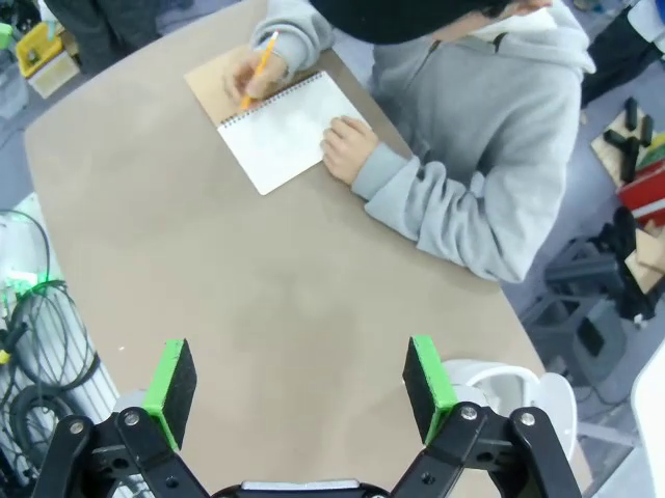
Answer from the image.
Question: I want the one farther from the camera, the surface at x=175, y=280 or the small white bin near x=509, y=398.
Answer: the surface at x=175, y=280

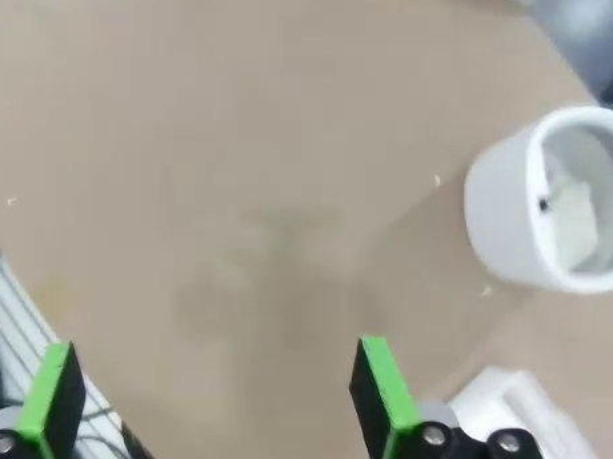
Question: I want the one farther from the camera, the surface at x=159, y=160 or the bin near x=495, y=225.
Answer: the surface at x=159, y=160

